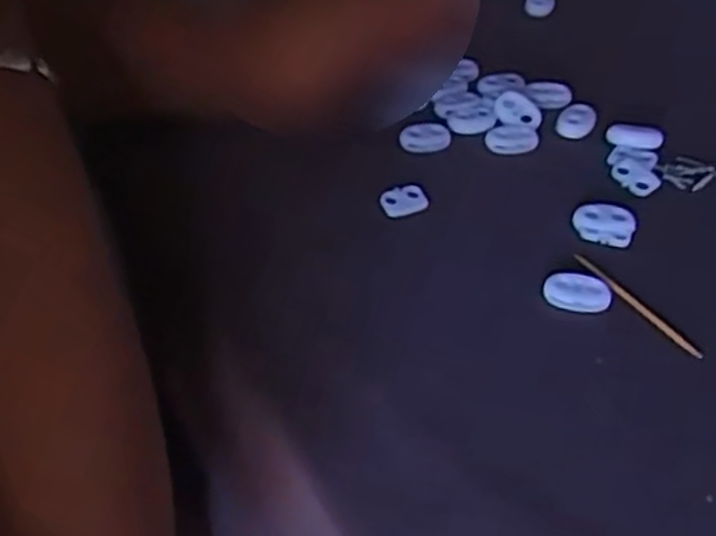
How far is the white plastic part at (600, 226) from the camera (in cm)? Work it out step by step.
Edge pixels: (572, 216), (635, 231)
Physical span ≈ 2.6 cm
Apparent span = sqrt((635 - 572)^2 + (231 - 216)^2) = 65 px
Focal length ≈ 830 px
Depth = focal length * physical span / apparent span = 830 * 2.6 / 65 = 33.2 cm
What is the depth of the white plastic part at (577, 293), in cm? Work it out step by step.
Edge pixels: (542, 287), (612, 298)
Physical span ≈ 2.6 cm
Apparent span = sqrt((612 - 542)^2 + (298 - 287)^2) = 71 px
Depth = focal length * physical span / apparent span = 830 * 2.6 / 71 = 30.4 cm
